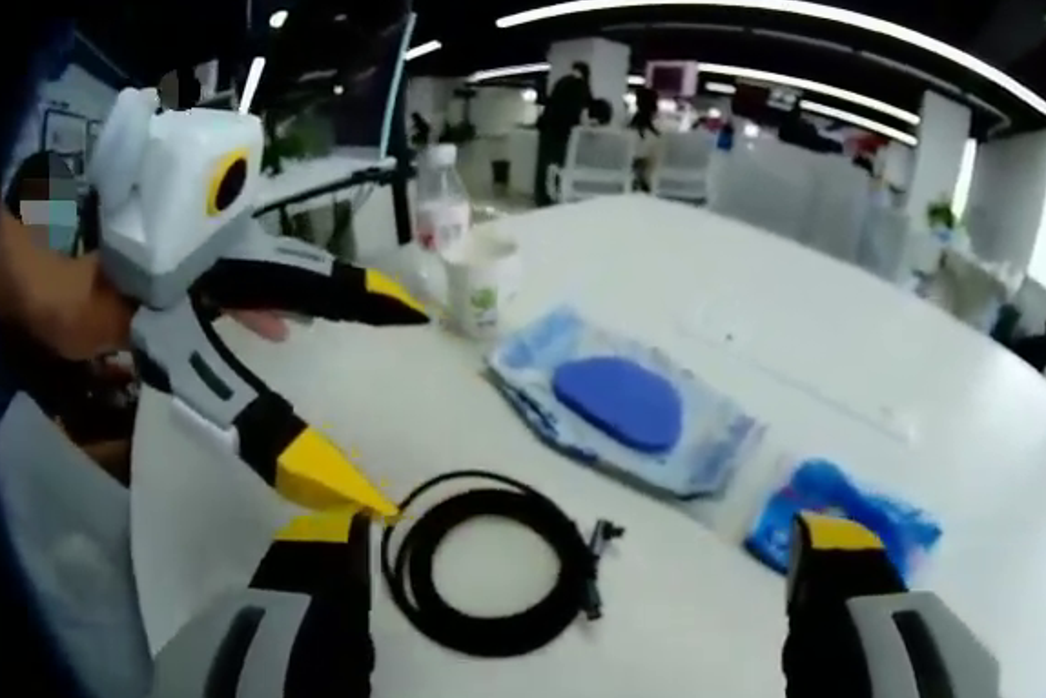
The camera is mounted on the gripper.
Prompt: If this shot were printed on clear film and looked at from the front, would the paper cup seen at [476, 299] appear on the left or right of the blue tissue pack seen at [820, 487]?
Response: Left.

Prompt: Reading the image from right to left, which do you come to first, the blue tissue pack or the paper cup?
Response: The blue tissue pack.

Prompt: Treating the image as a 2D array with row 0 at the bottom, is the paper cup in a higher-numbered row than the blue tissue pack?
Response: Yes.

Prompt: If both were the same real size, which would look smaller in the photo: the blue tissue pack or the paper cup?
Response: The paper cup.

